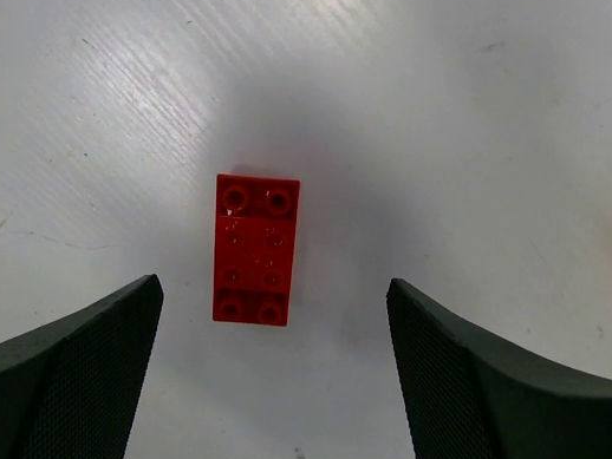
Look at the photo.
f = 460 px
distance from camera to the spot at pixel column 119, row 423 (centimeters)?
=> 11.5 centimeters
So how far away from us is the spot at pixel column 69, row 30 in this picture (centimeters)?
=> 16.8 centimeters
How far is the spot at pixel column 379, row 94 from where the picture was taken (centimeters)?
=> 17.8 centimeters
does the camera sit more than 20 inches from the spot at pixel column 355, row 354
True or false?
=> false
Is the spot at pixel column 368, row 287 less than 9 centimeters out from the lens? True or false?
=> false
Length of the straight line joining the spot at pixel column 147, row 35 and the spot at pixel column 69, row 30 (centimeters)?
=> 2.9 centimeters
